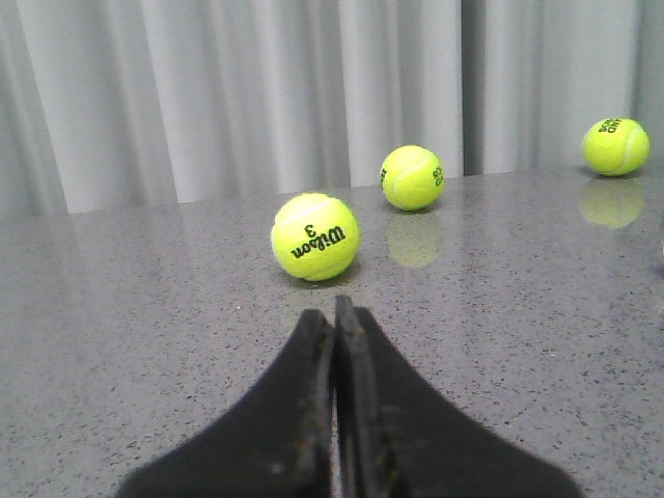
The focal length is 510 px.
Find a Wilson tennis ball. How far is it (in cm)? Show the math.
Location: (616, 144)
Edges: (615, 118), (615, 175)
Size in pixels = 175 - 118 = 57 px
Actual size ~ 6.4 cm
Distance from the camera = focal length * actual size / size in pixels = 510 * 6.4 / 57 = 57.3 cm
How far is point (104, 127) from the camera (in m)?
0.645
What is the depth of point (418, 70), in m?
0.635
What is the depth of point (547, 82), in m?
0.657
